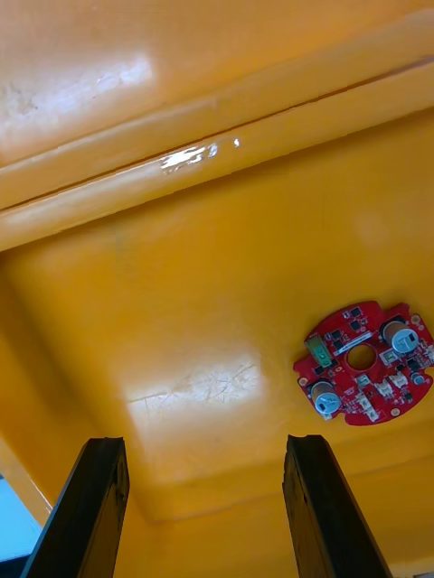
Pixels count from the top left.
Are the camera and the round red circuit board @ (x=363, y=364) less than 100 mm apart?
no
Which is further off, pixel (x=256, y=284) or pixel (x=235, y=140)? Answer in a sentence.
Pixel (x=256, y=284) is further away.
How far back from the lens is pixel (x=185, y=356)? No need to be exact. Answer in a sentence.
The depth is 245 mm.
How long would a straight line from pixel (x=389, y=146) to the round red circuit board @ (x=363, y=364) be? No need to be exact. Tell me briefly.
Roughly 141 mm.
